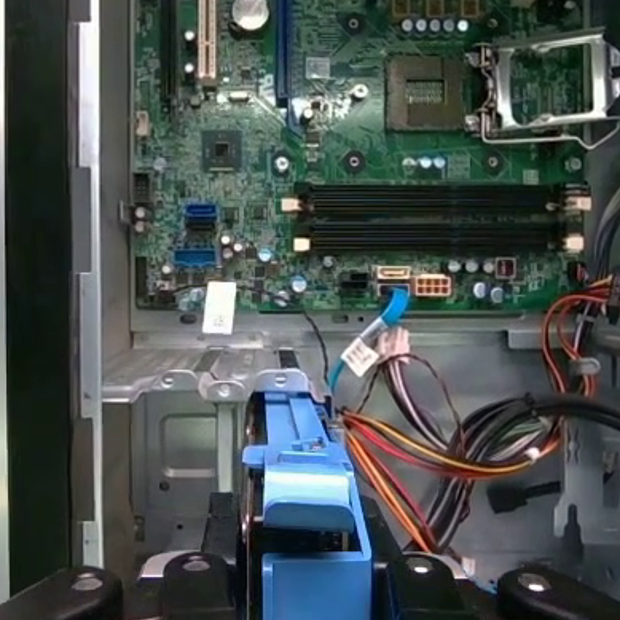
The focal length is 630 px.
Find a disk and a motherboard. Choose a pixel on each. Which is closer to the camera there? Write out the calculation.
Disk: at (302, 517), depth ≈ 12.2 cm
Motherboard: at (391, 96), depth ≈ 33.7 cm
Depths: 12.2 < 33.7
Answer: disk
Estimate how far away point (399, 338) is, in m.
0.338
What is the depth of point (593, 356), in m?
0.318
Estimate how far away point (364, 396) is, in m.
0.348
